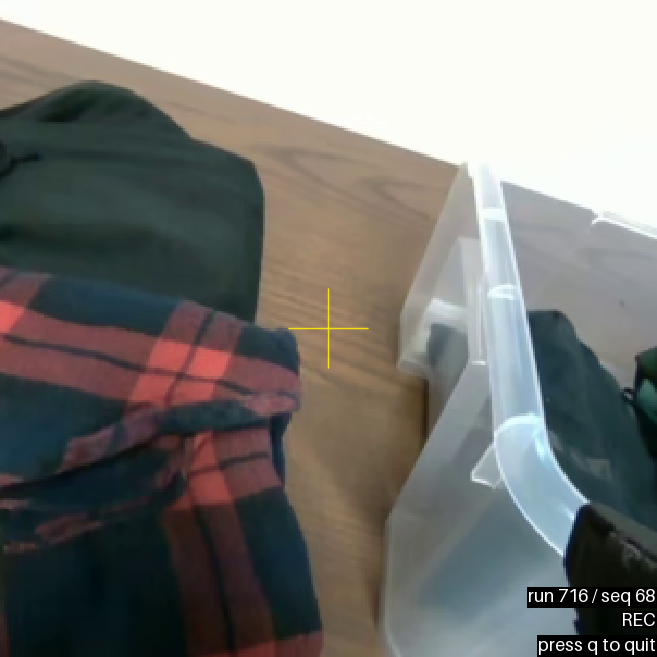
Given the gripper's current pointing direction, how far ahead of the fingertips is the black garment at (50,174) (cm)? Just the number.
24.7
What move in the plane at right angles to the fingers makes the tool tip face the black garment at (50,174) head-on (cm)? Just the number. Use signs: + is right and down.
[-11.9, -0.8]
